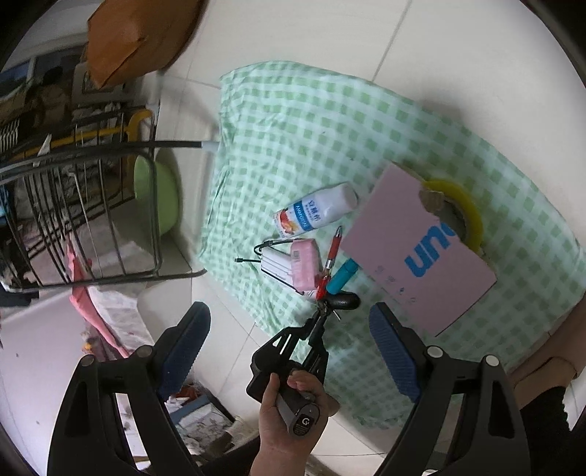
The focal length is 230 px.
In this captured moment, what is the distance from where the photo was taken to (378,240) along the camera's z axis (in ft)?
0.656

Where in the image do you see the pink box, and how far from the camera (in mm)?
(421, 256), 176 mm

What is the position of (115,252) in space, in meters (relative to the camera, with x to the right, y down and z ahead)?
(-0.531, 0.020, 0.550)

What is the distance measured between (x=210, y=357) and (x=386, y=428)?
939mm

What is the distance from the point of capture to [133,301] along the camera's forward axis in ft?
1.804

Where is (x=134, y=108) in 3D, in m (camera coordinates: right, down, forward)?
(-0.597, -0.537, 0.607)

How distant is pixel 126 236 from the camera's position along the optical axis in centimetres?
66.9

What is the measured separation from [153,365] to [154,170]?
415mm

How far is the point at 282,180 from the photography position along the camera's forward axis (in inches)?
14.64

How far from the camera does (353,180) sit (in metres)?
0.283

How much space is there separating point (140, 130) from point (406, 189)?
4.167 feet

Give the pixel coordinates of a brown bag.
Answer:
(139, 33)

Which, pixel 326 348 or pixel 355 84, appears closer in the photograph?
pixel 355 84

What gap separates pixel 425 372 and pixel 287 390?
0.658 ft

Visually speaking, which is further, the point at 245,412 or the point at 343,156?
the point at 245,412

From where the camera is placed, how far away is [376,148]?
246 millimetres

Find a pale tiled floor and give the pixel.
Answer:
(439, 55)

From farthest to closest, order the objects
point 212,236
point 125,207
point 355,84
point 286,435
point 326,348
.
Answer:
point 125,207, point 212,236, point 326,348, point 355,84, point 286,435

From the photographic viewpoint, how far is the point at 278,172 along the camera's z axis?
1.218ft

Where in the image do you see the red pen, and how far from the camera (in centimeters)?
(331, 256), 34.5 centimeters

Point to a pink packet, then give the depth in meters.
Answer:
(303, 260), 0.362 meters

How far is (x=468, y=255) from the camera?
0.145 metres

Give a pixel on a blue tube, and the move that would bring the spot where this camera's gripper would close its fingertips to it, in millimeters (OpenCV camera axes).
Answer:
(342, 278), offset (82, 11, 197)
